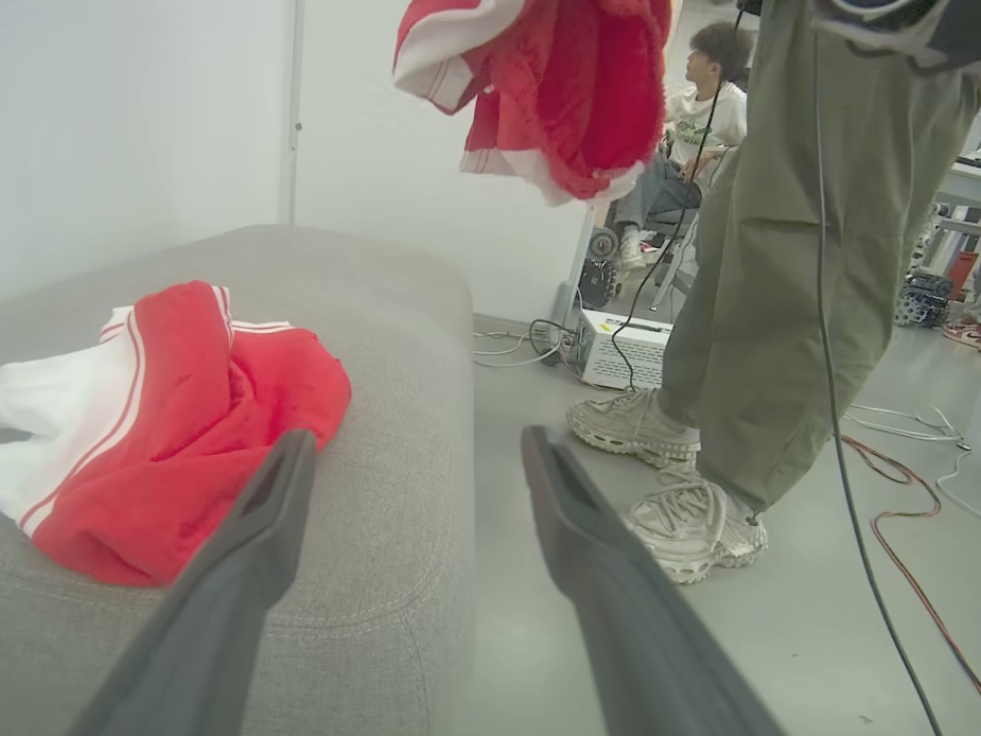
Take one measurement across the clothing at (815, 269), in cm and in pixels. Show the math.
Real span ≈ 27.3 cm
Edge pixels: (698, 225), (895, 299)
Span in pixels = √((895 - 698)² + (299 - 225)²) = 210 px
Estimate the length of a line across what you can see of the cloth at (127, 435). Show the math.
Real span ≈ 20.7 cm
Edge pixels: (22, 529), (255, 323)
Span in pixels = √((255 - 22)² + (529 - 323)²) = 311 px
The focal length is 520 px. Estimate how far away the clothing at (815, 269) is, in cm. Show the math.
Depth = focal length × real span / span in pixels = 520 × 27.3 / 210 = 67.6 cm
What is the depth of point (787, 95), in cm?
55.3
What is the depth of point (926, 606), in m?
0.79
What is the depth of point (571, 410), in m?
1.19
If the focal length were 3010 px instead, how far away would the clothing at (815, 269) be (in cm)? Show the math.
Depth = focal length × real span / span in pixels = 3010 × 27.3 / 210 = 391.3 cm
